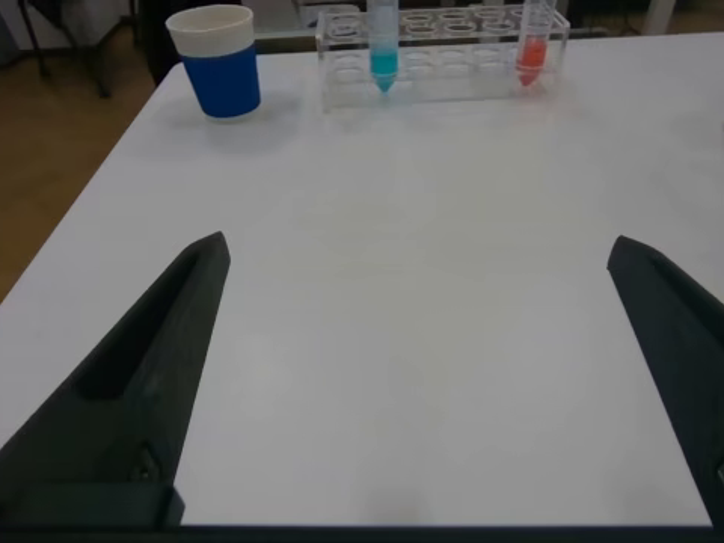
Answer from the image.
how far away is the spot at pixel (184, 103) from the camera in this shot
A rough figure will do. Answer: 53 cm.
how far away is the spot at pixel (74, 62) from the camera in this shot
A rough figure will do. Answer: 271 cm.
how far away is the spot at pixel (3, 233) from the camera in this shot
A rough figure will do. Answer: 161 cm.
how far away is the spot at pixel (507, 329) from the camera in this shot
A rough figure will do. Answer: 28 cm.
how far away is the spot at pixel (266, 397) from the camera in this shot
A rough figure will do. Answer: 26 cm.
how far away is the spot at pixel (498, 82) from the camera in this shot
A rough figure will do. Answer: 50 cm.
